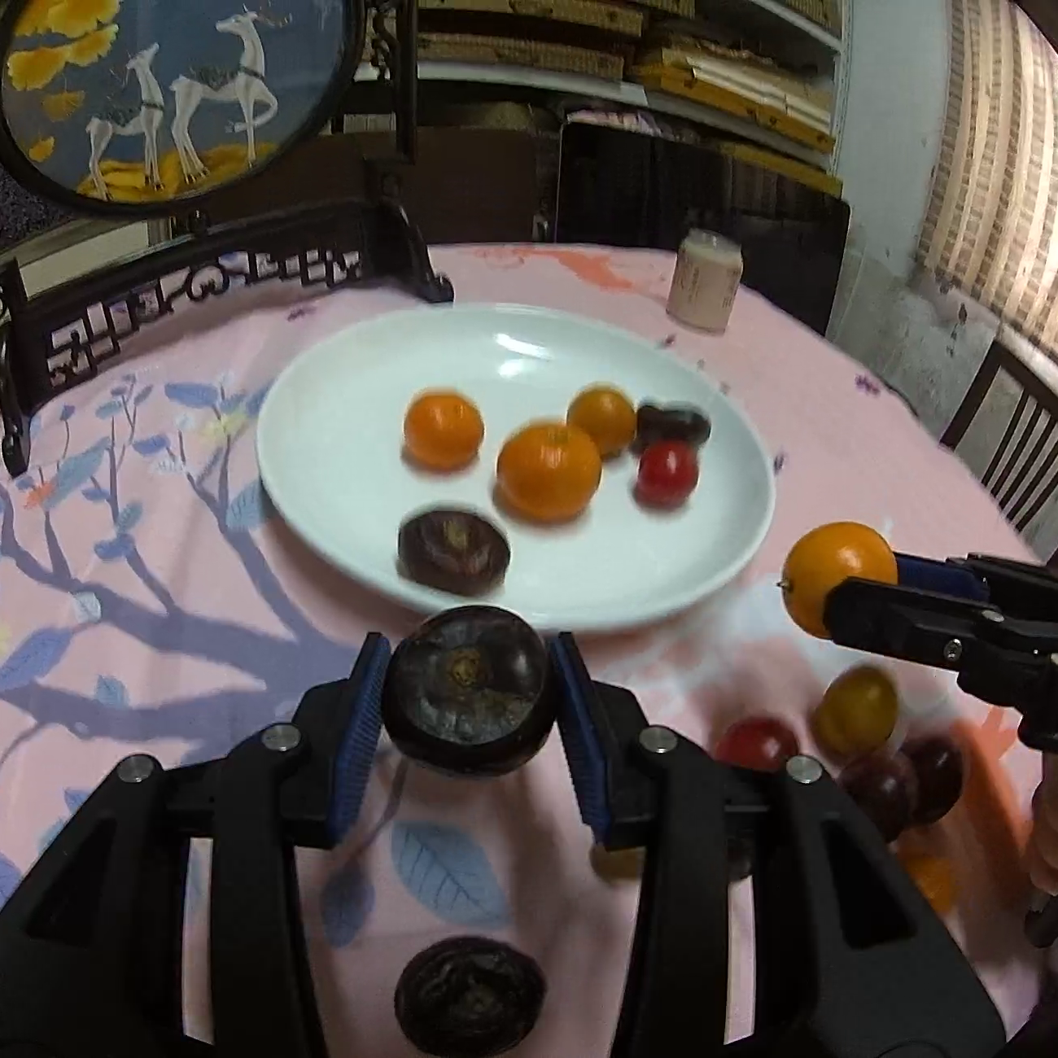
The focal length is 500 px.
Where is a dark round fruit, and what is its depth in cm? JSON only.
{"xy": [456, 553], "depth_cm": 17.5}
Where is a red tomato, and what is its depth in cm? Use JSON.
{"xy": [668, 465], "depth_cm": 21.8}
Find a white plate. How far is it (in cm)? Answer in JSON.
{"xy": [622, 567], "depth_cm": 20.4}
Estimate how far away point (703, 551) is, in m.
0.206
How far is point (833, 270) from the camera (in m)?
1.154
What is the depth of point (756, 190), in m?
1.266
